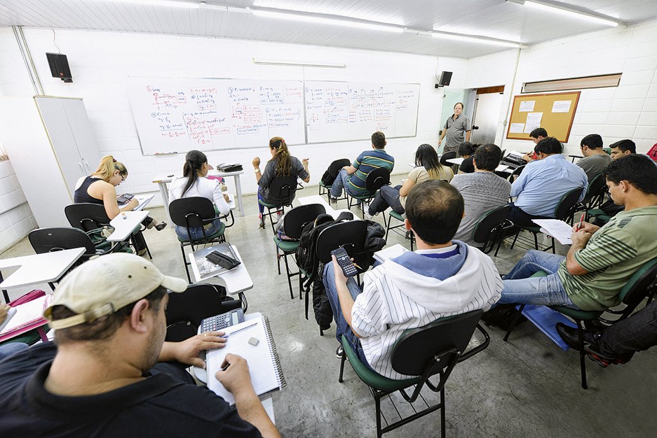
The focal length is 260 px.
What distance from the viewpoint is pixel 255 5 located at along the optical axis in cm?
309

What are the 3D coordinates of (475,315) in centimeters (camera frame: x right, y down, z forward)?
(51, 34, 90)

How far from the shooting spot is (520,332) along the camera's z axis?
1925mm

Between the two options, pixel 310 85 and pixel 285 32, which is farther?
pixel 310 85

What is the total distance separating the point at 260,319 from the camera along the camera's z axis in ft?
3.47

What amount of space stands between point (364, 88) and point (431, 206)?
208 inches

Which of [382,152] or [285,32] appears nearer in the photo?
[382,152]

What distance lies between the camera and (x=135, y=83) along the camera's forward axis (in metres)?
3.95

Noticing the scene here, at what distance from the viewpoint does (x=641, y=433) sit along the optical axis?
4.33 ft

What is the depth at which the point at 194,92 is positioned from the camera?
4254 mm

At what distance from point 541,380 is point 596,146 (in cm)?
311

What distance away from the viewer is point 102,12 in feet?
10.1

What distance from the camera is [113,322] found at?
581mm

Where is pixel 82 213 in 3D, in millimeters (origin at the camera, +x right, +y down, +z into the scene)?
(-2232, -47, 2338)

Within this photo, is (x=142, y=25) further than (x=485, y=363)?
Yes

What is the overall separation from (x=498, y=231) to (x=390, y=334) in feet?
6.21

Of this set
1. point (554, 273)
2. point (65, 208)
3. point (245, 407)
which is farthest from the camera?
point (65, 208)

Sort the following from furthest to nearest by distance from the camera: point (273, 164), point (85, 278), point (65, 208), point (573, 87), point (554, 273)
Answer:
point (573, 87) → point (273, 164) → point (65, 208) → point (554, 273) → point (85, 278)

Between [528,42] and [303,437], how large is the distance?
707cm

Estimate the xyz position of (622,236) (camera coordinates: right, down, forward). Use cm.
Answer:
(142, 8, 124)

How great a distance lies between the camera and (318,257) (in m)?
1.71

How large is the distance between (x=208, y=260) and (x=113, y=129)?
3.84 meters

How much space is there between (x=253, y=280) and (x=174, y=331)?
145 centimetres
